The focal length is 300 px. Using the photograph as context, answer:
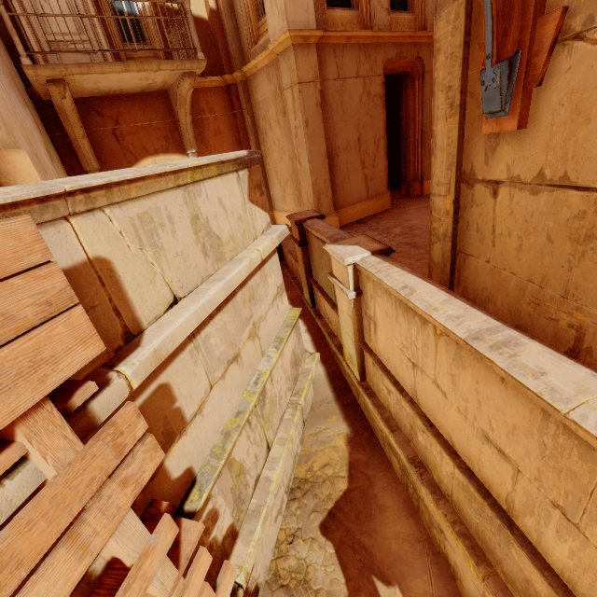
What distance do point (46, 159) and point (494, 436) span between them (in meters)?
8.44

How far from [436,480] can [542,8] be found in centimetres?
344

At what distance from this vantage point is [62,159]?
25.0 ft

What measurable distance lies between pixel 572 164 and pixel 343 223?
7.75 m

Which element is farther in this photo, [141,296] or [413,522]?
[413,522]

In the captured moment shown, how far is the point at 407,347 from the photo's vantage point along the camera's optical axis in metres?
2.71

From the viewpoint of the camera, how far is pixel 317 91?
733cm

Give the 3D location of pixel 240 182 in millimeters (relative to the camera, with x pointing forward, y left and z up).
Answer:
(3076, 601, 1197)

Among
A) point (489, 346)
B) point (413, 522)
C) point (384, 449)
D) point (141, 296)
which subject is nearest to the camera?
point (489, 346)

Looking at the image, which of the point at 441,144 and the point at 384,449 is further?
the point at 384,449

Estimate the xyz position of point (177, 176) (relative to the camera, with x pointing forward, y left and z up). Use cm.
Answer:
(215, 87, 88)

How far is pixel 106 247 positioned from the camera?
1.65 m

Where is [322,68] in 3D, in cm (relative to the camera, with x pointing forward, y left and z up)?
(739, -59, 570)

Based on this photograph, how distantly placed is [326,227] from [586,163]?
337 centimetres

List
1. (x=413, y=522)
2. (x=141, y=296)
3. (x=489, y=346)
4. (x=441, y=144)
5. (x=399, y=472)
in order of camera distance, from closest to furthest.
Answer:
1. (x=489, y=346)
2. (x=141, y=296)
3. (x=441, y=144)
4. (x=413, y=522)
5. (x=399, y=472)

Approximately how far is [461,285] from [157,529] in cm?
287

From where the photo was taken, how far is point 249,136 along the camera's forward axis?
976 cm

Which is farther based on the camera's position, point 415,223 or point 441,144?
point 415,223

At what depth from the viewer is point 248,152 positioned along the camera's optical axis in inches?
125

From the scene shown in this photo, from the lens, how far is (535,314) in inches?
79.2

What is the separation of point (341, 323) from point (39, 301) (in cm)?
351

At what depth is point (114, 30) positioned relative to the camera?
25.0 ft

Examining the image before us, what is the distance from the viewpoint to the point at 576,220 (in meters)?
1.61
